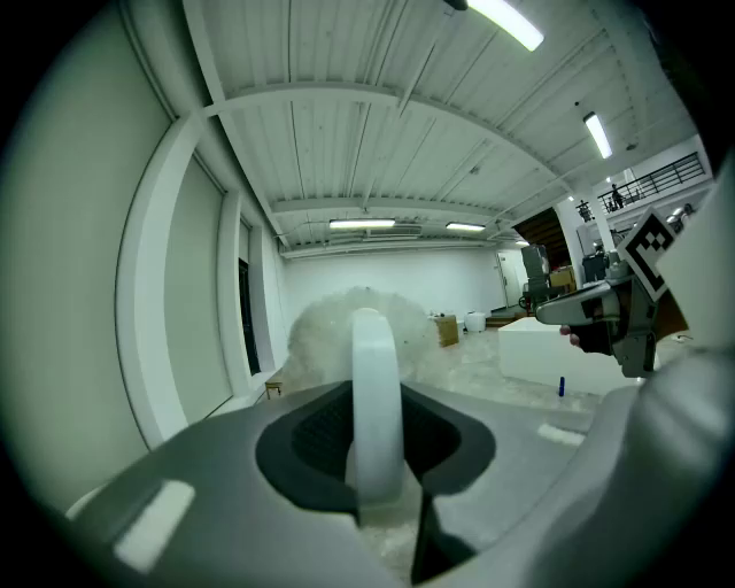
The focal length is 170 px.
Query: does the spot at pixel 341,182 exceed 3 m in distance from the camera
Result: Nope.
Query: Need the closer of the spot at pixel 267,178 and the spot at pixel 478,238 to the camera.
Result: spot at pixel 267,178
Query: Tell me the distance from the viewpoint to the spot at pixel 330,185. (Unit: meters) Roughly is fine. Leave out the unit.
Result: 2.1
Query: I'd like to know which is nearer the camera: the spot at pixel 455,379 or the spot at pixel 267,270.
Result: spot at pixel 455,379
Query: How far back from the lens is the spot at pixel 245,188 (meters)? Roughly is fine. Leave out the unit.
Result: 1.5
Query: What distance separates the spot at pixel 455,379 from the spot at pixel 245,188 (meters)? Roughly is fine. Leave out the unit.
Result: 3.4
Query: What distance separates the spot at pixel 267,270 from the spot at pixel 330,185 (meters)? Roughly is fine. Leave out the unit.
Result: 1.5
